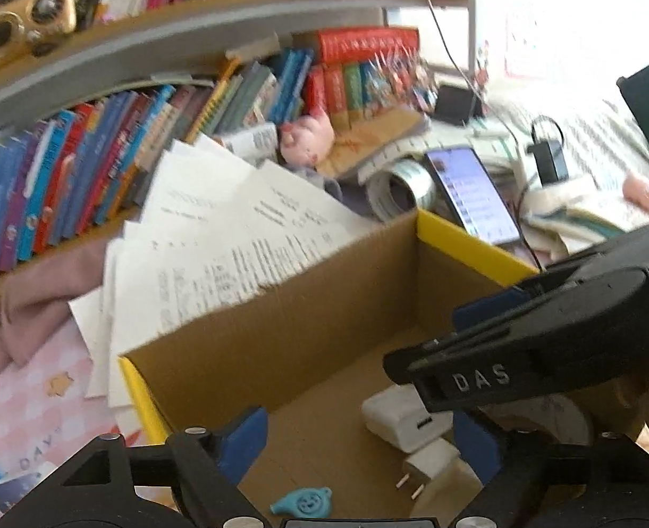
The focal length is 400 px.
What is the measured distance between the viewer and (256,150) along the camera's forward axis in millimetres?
580

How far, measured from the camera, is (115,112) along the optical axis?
0.501 metres

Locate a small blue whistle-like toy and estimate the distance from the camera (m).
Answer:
(303, 502), 0.223 m

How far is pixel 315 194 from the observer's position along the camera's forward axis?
555 millimetres

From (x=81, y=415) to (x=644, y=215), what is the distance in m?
0.709

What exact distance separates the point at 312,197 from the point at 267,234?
0.090 metres

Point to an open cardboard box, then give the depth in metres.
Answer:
[275,320], 0.262 metres

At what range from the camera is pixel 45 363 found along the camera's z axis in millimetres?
377

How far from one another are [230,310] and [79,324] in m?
0.283

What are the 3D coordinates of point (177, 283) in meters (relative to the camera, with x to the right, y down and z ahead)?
(-0.171, 0.020, 0.439)

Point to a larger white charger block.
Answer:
(403, 419)

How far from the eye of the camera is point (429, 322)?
0.344 metres

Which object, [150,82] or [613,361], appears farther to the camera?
[150,82]

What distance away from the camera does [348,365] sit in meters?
0.333

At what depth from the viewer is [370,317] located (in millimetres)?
320

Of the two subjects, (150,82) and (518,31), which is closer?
(150,82)

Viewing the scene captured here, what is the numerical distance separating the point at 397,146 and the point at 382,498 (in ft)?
1.495

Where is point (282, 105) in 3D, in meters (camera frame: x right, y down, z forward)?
(-0.074, -0.266, 0.628)

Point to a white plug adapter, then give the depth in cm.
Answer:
(427, 467), 21.9 cm

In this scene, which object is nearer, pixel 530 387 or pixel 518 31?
pixel 530 387

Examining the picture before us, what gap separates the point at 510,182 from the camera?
0.505 m
